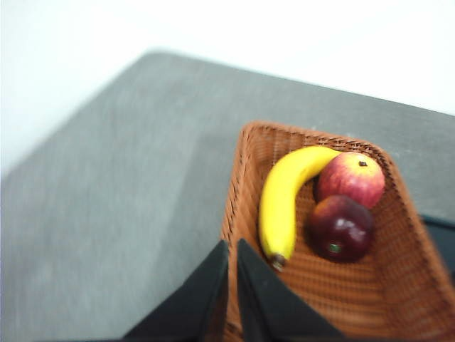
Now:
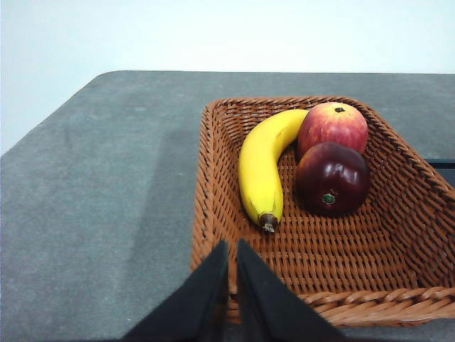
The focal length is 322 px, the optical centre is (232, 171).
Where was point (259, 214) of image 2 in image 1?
[272, 252]
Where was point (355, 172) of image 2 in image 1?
[360, 231]
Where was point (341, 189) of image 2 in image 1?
[346, 243]
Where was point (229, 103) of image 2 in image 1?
[264, 128]
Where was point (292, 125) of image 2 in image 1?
[317, 164]
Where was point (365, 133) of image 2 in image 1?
[381, 190]
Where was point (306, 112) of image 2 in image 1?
[333, 154]
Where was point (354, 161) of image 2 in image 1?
[362, 220]
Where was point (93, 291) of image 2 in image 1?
[124, 284]
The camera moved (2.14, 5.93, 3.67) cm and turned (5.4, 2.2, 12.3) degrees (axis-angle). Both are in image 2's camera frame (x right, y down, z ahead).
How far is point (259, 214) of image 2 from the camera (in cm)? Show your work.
Match in image 1: (272, 252)
Lens distortion: small
With the camera's turn undone = (272, 252) rotated by (-5.4, -2.2, -12.3) degrees = (280, 275)
Disparity in y = 275 - 214 = 61 px
Pixels from centre = 275 - 171 = 104 px
Depth = (focal length * move down - pixels from centre * move ahead) / disparity = (322 * 5.93 - 104 * 3.67) / 61 = (1909.46 - 381.68) / 61 = 1527.78 / 61 = 25.0 cm
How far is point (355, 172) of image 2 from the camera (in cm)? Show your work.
Match in image 1: (360, 231)
Lens distortion: small
With the camera's turn undone = (360, 231) rotated by (-5.4, -2.2, -12.3) degrees = (361, 234)
Disparity in y = 234 - 172 = 62 px
Pixels from centre = 234 - 171 = 63 px
Depth = (focal length * move down - pixels from centre * move ahead) / disparity = (322 * 5.93 - 63 * 3.67) / 62 = (1909.46 - 231.21) / 62 = 1678.25 / 62 = 27.1 cm
